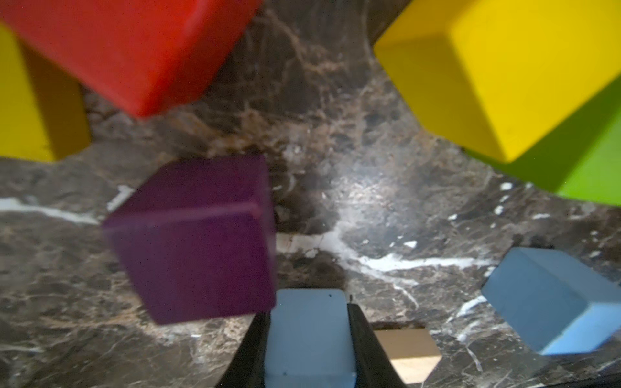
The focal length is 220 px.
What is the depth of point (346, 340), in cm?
7.4
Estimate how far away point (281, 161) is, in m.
0.068
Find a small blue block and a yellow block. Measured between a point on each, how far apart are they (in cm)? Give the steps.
Small blue block: at (309, 349), depth ≈ 7.2 cm
Yellow block: at (492, 68), depth ≈ 3.5 cm
Offset across the image ≈ 7.4 cm
Depth offset = 7.2 − 3.5 = 3.7 cm
Distance = √(offset across the image² + depth offset²) = √(7.4² + 3.7²) = 8.3 cm
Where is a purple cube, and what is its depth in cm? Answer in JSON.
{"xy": [190, 233], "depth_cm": 4.1}
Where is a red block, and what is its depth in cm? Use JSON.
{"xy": [147, 51], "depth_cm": 2.8}
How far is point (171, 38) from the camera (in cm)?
2.8
